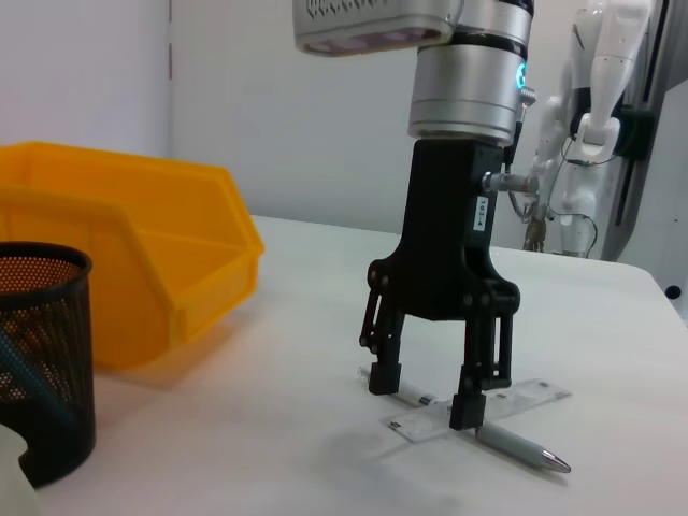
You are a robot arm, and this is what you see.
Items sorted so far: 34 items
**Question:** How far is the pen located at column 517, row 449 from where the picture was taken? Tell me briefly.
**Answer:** Estimated at 14.7 inches.

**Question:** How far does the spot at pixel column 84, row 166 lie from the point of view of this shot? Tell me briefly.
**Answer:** The camera is 21.3 inches from the spot at pixel column 84, row 166.

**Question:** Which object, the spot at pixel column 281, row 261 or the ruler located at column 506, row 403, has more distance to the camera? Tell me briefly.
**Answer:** The spot at pixel column 281, row 261 is more distant.

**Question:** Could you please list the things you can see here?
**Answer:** I can see a yellow bin, a black mesh cup, a pen, a clear ruler, a black and silver gripper and a white table.

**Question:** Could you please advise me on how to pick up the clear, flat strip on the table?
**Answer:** Gently, by its edges.

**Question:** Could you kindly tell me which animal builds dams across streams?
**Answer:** The beaver.

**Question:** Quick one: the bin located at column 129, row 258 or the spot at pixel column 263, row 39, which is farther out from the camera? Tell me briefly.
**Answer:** My answer is the spot at pixel column 263, row 39.

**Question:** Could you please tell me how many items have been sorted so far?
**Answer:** So far, 34 items have been sorted.

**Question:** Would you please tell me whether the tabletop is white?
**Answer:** Yes, it is white.

